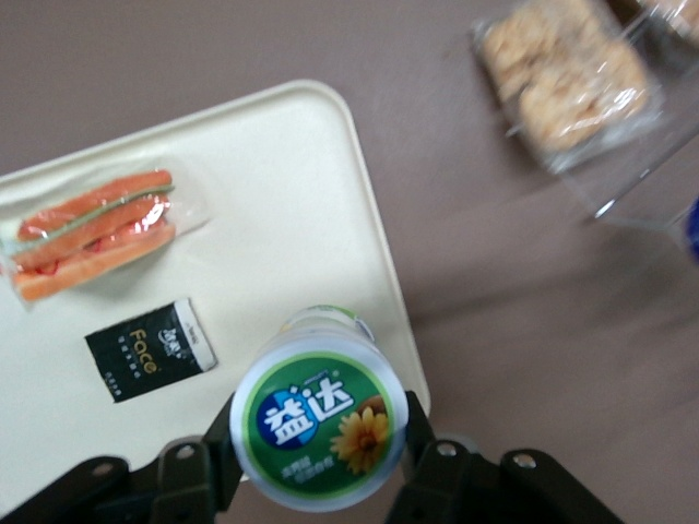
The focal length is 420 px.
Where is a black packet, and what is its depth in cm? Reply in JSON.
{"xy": [158, 348], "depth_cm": 28.9}
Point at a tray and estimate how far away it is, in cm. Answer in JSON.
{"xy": [292, 239], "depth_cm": 30.2}
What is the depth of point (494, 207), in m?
0.292
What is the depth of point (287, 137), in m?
0.293
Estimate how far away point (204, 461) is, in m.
0.102
